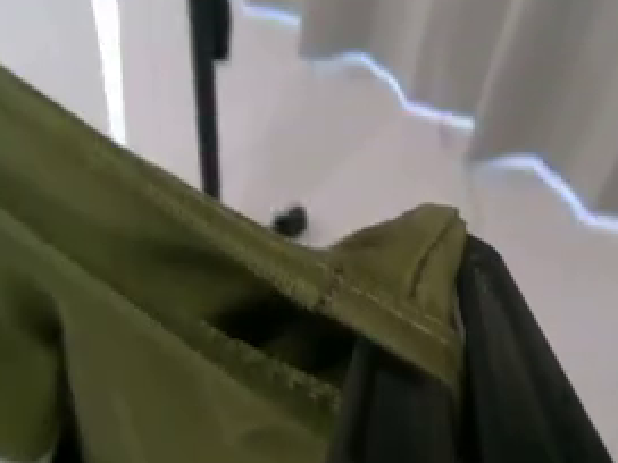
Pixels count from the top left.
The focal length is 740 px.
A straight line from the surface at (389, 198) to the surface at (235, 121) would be 0.3 metres long.
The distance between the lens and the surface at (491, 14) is 1.3 metres.
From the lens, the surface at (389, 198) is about 1.3 metres away.
